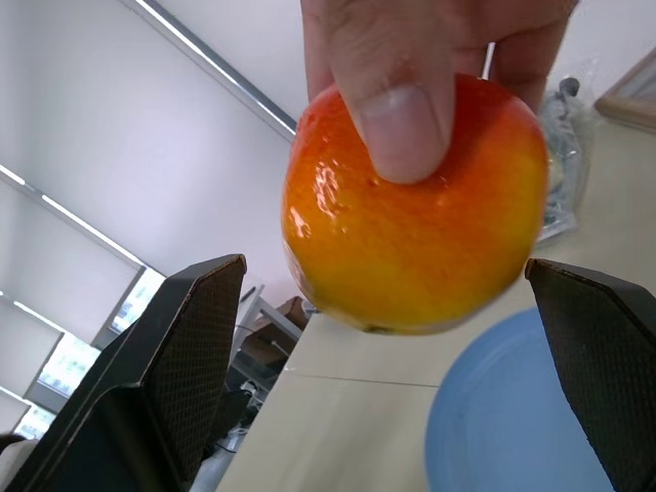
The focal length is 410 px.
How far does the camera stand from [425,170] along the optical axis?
72 mm

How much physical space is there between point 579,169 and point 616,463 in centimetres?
43.5

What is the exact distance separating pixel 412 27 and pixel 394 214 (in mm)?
35

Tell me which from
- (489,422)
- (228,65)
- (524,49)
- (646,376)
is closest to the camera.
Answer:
(646,376)

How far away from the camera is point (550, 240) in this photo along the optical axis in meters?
0.396

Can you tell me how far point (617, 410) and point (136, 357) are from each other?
0.266 feet

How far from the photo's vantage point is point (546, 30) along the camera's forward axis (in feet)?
0.392

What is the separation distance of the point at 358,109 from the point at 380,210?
0.020 metres

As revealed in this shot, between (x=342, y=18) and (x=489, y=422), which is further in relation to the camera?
(x=489, y=422)

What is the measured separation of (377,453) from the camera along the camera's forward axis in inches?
15.75

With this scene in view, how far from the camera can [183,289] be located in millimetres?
74

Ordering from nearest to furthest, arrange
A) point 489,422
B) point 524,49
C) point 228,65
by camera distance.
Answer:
point 524,49 < point 489,422 < point 228,65

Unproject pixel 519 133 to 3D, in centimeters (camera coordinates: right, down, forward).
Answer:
(4.2, -2.4, 8.5)

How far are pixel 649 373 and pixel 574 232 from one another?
1.219 ft

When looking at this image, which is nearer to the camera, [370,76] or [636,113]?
[370,76]

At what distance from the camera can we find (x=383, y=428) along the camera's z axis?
41.6 cm

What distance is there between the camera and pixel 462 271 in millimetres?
83

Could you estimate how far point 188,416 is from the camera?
6.9cm

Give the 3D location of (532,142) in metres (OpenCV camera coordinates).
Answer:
(0.045, -0.022, 0.087)

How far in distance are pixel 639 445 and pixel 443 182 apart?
5.6 cm

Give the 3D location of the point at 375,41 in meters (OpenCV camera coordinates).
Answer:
(0.010, -0.037, 0.073)

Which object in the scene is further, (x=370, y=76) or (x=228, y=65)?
(x=228, y=65)

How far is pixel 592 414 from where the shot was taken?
77 mm
